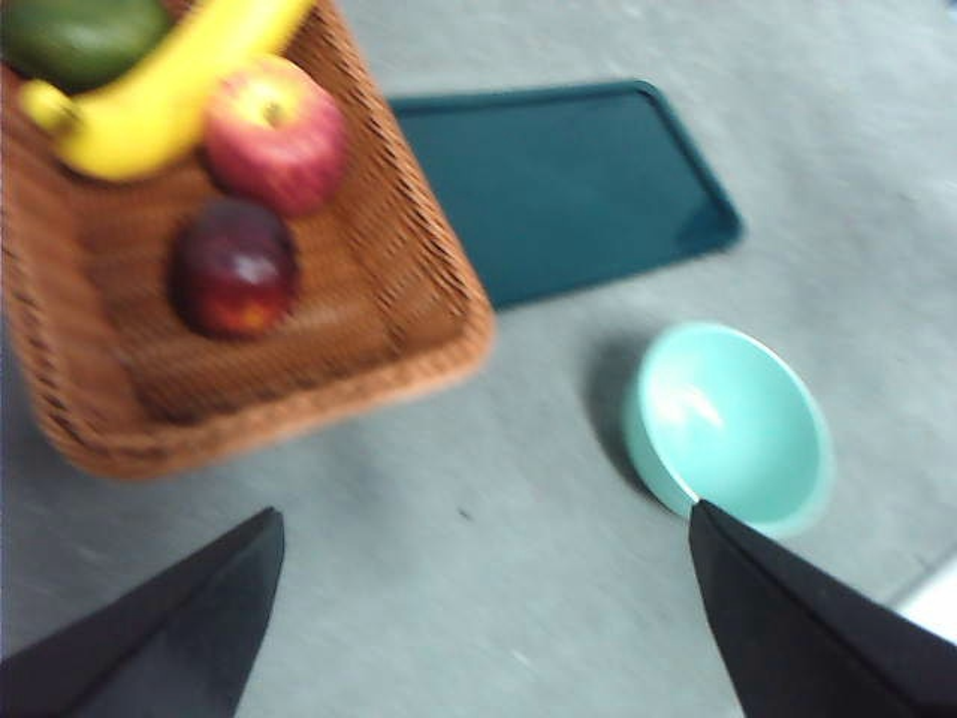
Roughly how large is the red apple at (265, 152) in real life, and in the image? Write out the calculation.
True size ≈ 6.8 cm
Edges: (233, 190), (321, 88)
Size in the image = √((321 - 233)² + (190 - 88)²) = 135 px
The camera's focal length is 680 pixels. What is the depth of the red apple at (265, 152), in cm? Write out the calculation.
Depth = focal length · true size / size in the image = 680 · 6.8 / 135 = 34.3 cm
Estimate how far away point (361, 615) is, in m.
0.321
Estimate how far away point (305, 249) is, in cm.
38.1
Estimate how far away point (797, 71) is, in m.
0.674
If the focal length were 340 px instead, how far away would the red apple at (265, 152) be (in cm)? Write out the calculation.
Depth = focal length · true size / size in the image = 340 · 6.8 / 135 = 17.1 cm
